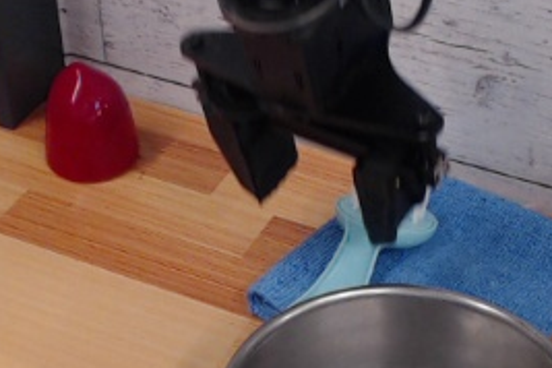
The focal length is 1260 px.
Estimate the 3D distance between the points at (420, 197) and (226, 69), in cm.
8.5
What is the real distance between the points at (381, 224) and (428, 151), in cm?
3.9
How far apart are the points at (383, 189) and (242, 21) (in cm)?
7.7
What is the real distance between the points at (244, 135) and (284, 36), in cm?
7.1
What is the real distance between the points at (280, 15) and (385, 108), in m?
0.052
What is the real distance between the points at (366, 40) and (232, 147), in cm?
6.9
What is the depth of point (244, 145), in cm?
45.6
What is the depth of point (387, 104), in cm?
40.6
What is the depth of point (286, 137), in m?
0.478
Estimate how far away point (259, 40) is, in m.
0.397
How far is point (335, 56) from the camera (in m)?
0.403
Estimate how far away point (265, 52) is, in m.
0.400
